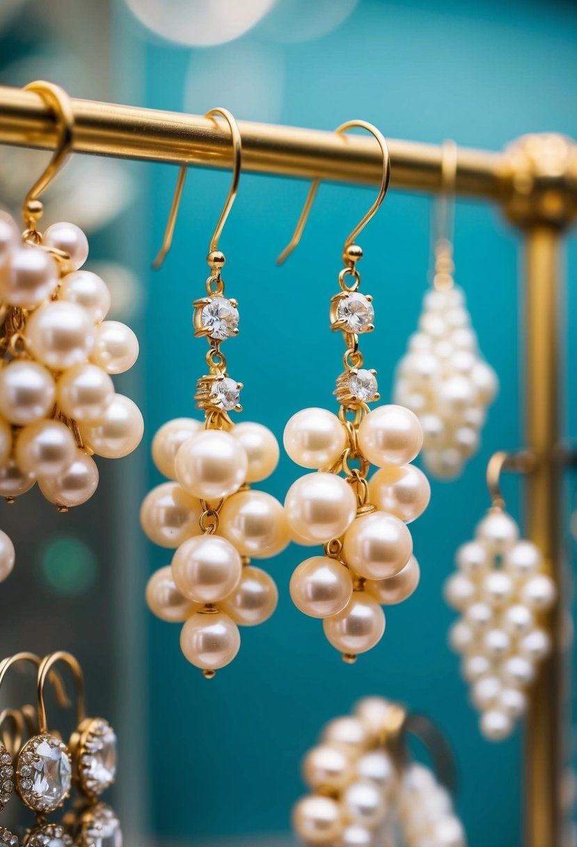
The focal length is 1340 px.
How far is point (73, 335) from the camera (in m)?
0.139
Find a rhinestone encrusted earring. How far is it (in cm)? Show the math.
Pixel: (212, 490)
Edges: (212, 675), (216, 113)
Span in the image = √((216 − 212)² + (675 − 113)²) = 562 px
True span ≈ 6.4 cm
Distance = focal length × true span / span in the image = 1340 × 6.4 / 562 = 15.3 cm
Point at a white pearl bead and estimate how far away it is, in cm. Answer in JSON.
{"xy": [319, 507], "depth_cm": 14.6}
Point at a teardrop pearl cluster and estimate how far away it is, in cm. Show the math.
Pixel: (499, 620)
Edges: (499, 508), (499, 740)
Span in the image = 740 − 508 = 232 px
True span ≈ 3.5 cm
Distance = focal length × true span / span in the image = 1340 × 3.5 / 232 = 20.2 cm
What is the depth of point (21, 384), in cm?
13.7
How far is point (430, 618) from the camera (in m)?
0.262
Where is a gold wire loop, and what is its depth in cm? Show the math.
Pixel: (228, 197)
Edges: (157, 269), (236, 125)
Span in the image = √((236 − 157)² + (269 − 125)²) = 164 px
True span ≈ 1.9 cm
Distance = focal length × true span / span in the image = 1340 × 1.9 / 164 = 15.5 cm
